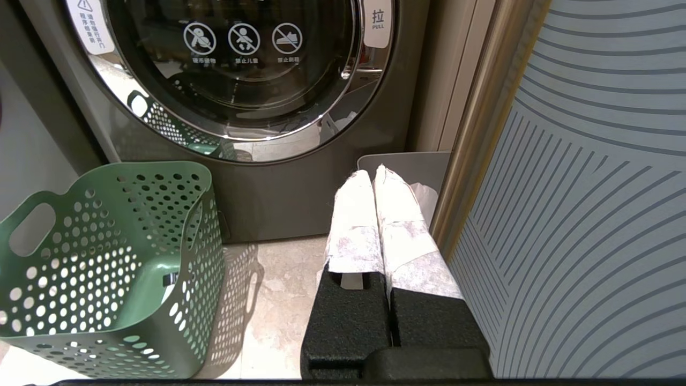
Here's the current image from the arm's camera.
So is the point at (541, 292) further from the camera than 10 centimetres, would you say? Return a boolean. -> True
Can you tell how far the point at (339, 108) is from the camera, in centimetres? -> Depth: 71 centimetres.
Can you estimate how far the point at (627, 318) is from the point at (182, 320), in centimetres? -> They're about 61 centimetres apart.
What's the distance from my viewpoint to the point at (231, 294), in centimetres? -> The depth is 85 centimetres.
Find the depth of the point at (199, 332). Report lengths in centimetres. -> Maybe 68 centimetres.
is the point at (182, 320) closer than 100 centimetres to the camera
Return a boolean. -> True
